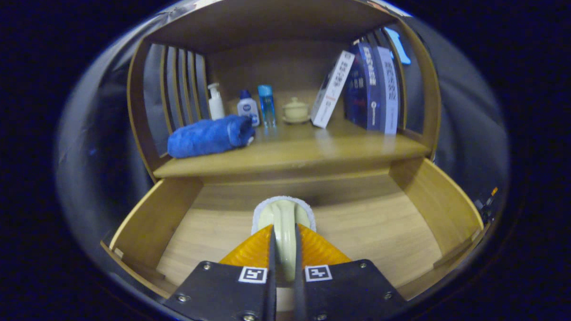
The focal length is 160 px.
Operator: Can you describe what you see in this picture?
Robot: A gripper with orange fingers is at a pale object in an open wooden drawer, below a shelf holding bottles, books, a small lidded pot and a rolled cloth.
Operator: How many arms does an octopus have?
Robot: An octopus has eight arms.
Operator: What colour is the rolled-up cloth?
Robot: Bright blue
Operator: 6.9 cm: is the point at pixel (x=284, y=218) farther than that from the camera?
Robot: Yes.
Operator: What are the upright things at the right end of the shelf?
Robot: They are books.
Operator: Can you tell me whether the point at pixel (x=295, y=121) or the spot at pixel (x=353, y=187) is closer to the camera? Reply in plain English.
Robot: Depth-wise, of the point at pixel (x=295, y=121) and the spot at pixel (x=353, y=187), the nearer is the spot at pixel (x=353, y=187).
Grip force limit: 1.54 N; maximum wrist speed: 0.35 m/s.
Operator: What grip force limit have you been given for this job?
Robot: The grip force limit is 1.54 N.
